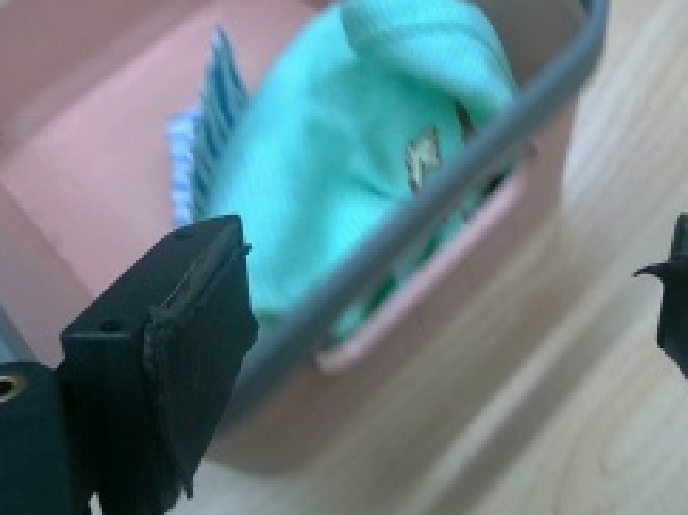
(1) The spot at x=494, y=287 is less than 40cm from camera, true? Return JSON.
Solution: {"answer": true}
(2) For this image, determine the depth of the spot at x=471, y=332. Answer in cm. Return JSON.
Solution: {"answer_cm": 22.4}
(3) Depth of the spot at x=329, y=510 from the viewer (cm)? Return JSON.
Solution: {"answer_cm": 20.7}
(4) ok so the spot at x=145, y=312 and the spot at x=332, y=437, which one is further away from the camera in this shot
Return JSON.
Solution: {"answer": "spot at x=332, y=437"}
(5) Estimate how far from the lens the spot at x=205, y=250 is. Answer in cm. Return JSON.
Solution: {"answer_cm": 9.4}
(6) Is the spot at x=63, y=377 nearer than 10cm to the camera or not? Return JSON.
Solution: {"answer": true}
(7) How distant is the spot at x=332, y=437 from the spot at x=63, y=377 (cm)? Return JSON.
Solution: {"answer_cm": 15.2}
